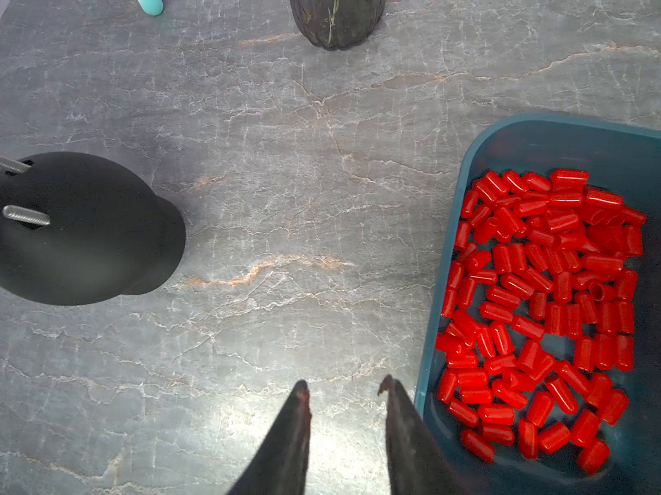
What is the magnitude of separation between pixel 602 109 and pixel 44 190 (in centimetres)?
45.1

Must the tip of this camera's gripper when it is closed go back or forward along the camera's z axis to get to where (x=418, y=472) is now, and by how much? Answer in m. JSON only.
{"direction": "back", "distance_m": 0.034}

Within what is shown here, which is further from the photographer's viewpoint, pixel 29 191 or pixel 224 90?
pixel 224 90

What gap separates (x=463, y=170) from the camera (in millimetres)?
188

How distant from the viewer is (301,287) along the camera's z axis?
26.3 cm

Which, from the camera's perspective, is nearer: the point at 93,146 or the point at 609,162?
the point at 609,162

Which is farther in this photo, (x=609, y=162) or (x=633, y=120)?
(x=633, y=120)

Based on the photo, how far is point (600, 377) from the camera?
19.5 cm

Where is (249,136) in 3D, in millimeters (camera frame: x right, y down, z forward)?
(-87, -113, 305)

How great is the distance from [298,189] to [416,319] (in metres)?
0.16

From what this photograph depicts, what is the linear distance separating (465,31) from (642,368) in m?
0.32

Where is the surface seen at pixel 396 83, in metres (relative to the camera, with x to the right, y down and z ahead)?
(0.069, -0.160, 0.283)

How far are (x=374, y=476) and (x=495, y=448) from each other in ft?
0.31

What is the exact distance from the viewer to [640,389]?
18.8cm

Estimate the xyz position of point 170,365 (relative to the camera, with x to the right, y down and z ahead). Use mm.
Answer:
(-150, 104, 274)

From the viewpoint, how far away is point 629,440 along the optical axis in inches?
7.34

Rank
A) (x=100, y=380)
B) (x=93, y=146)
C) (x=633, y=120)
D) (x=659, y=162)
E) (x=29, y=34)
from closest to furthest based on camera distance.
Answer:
(x=659, y=162), (x=633, y=120), (x=100, y=380), (x=93, y=146), (x=29, y=34)

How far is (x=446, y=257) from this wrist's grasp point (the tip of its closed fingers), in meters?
0.12

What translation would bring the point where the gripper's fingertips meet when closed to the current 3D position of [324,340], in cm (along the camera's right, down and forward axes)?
(-1.0, 2.8, 15.4)

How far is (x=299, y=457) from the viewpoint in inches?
3.47

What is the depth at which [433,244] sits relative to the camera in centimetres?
24.7

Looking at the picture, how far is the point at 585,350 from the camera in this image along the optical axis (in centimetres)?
19.9

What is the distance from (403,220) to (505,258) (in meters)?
0.09

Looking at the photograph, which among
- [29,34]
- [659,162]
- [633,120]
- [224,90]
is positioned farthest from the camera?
[29,34]

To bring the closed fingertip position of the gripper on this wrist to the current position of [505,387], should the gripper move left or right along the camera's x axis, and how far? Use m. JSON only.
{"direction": "right", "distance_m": 0.125}

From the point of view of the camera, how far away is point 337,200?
10.70 inches

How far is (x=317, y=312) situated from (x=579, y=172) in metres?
0.24
